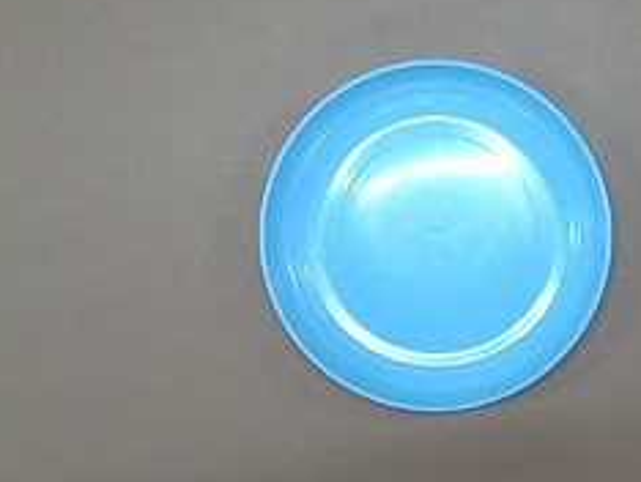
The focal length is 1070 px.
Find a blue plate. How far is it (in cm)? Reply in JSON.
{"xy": [436, 201], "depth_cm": 60.8}
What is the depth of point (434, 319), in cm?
60.9
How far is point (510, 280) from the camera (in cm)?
60.8
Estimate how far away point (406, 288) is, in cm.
60.9
